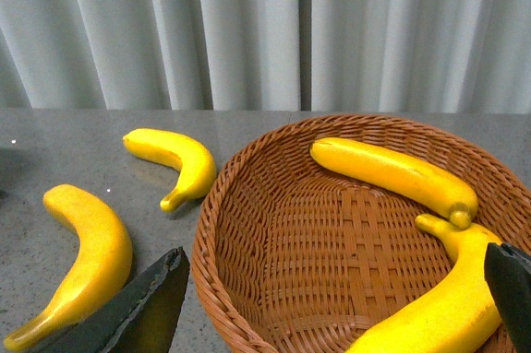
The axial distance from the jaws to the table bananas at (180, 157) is 292 millimetres.
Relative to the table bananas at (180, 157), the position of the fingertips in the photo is lower.
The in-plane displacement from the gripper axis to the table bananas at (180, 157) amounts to 139 millimetres to the left and 124 millimetres down.
